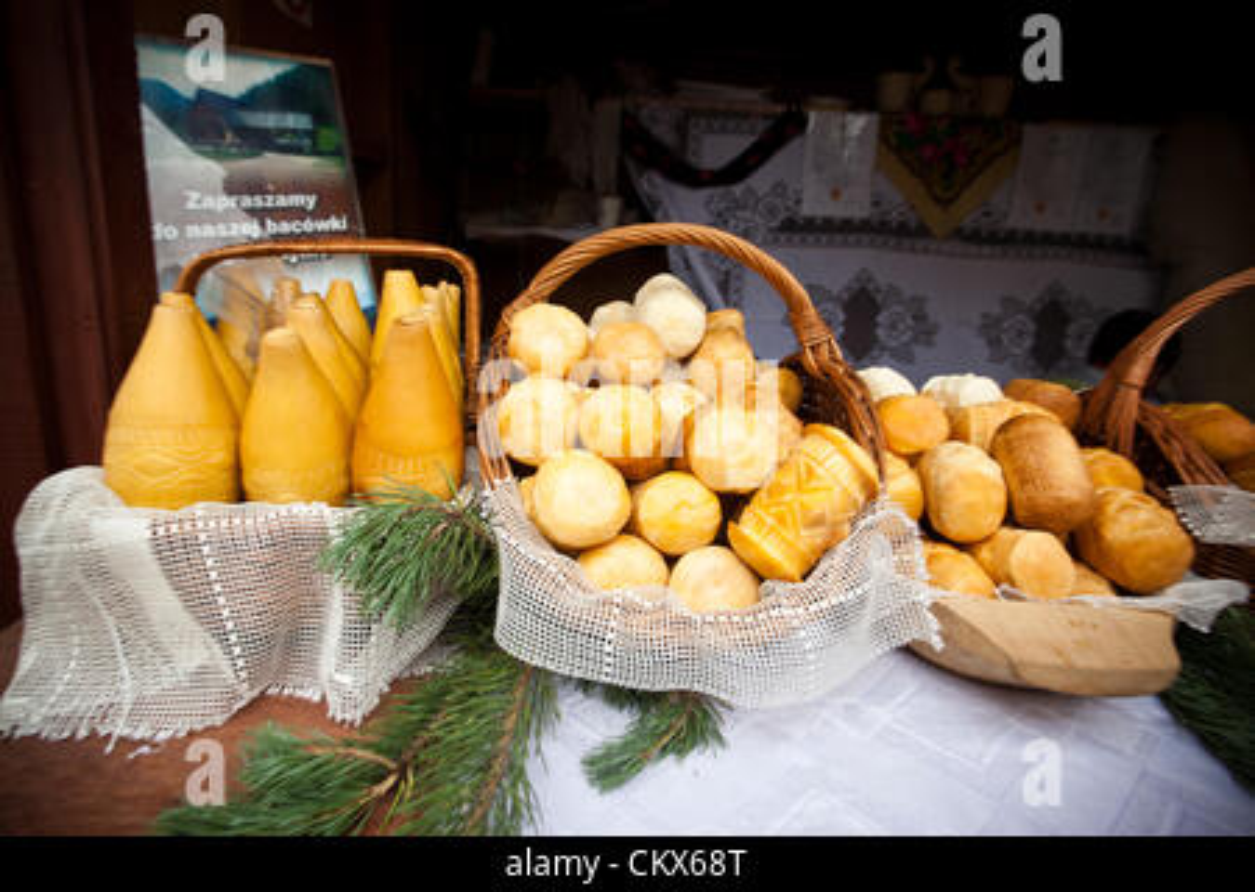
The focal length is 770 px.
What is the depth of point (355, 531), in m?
0.651
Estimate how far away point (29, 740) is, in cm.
64.0
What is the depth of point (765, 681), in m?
0.605
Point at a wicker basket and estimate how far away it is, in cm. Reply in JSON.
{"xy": [667, 631], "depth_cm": 60.3}
